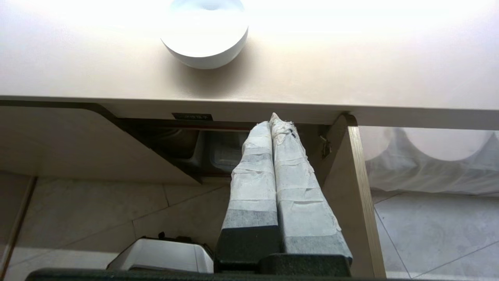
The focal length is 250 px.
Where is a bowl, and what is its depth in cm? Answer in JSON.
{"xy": [203, 39], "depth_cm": 31.5}
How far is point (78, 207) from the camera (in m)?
1.189
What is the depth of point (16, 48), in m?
0.362
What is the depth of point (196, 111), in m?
0.376
